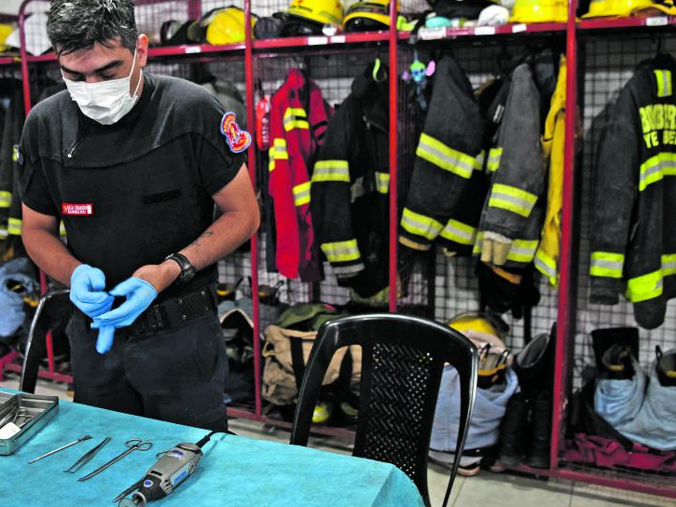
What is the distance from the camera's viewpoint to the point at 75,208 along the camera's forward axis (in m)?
2.00

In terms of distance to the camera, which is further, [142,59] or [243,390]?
[243,390]

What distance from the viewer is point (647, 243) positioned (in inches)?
117

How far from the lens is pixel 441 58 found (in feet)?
10.7

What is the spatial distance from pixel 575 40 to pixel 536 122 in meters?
0.35

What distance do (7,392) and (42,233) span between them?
570mm

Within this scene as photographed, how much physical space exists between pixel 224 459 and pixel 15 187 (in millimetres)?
3092

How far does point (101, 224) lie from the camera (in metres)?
1.99

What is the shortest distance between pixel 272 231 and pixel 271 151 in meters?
0.41

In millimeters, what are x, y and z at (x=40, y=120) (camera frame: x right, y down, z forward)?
(-847, -379, 2052)

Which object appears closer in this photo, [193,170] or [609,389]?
[193,170]

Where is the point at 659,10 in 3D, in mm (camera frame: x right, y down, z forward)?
(1182, -894, 2765)

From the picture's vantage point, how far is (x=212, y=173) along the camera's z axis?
202 centimetres

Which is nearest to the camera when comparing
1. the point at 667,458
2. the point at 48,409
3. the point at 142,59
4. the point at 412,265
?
the point at 48,409

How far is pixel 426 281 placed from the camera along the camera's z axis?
3.89m

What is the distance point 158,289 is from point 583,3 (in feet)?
7.12

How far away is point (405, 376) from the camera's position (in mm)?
1982

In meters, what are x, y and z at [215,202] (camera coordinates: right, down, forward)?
(-0.35, -0.15, 2.09)

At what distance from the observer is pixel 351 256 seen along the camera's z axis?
3399mm

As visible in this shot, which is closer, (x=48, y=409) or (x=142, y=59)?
(x=48, y=409)

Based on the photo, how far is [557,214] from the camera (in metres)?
3.06

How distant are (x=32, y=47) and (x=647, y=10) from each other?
3.45m

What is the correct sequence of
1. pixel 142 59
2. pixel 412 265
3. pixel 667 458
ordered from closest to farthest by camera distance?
pixel 142 59
pixel 667 458
pixel 412 265
